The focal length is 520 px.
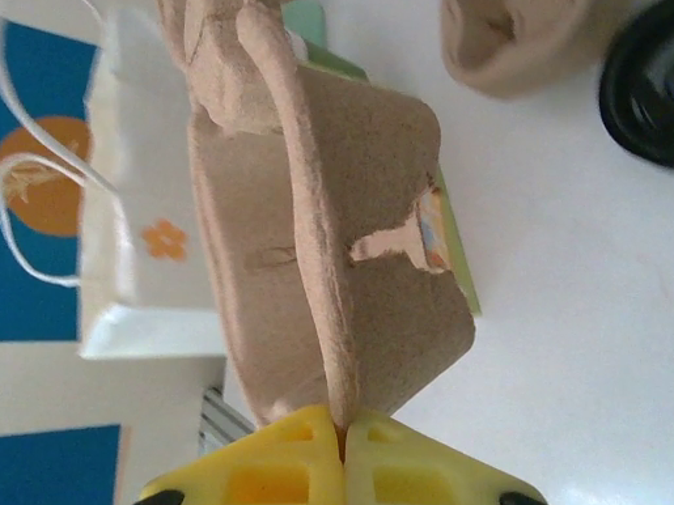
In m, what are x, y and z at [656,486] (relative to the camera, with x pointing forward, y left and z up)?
(0.290, -0.181, -0.132)

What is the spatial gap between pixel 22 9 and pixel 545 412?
0.756m

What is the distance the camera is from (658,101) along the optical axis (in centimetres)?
27.4

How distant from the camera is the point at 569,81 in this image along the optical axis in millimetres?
352

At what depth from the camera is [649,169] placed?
12.03 inches

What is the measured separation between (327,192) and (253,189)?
0.077 m

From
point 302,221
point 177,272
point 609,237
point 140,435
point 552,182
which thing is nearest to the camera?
point 302,221

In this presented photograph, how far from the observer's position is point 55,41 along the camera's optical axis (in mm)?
678

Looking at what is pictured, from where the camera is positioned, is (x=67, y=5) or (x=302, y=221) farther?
(x=67, y=5)

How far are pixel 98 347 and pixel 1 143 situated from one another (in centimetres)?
48.6

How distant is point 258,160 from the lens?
15.4 centimetres

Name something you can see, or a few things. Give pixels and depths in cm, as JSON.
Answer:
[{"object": "carrier", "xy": [338, 198], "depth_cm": 8.7}]

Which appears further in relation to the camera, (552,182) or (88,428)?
(88,428)

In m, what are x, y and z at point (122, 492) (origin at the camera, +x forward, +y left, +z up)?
(0.754, 0.317, -0.355)

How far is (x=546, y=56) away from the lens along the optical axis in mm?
278

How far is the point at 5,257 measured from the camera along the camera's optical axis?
655 millimetres

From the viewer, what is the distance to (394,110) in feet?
0.313

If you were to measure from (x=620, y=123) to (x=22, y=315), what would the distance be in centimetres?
70.5
